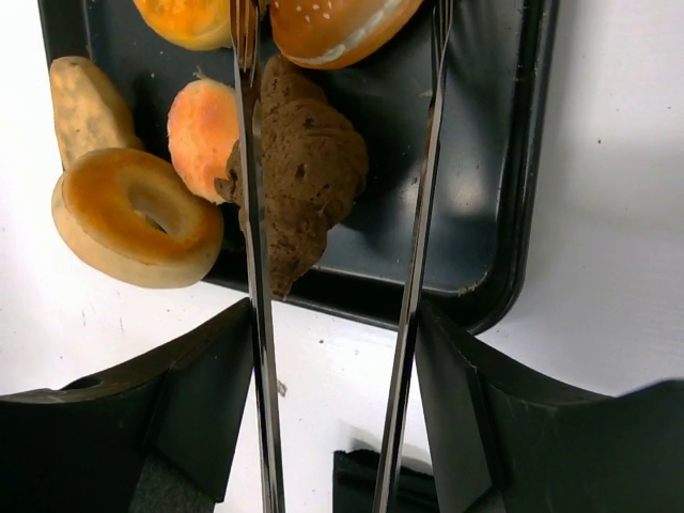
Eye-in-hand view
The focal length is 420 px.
### Pick the item nearer the photo's left edge: the sesame bun at (337, 27) or the orange roll at (203, 123)?
The orange roll

### Which border of the image, left or right, is farther from the tray at (481, 160)?
Left

### If you stood in front of the camera looking at it, would the tray at (481, 160) be on your right?
No

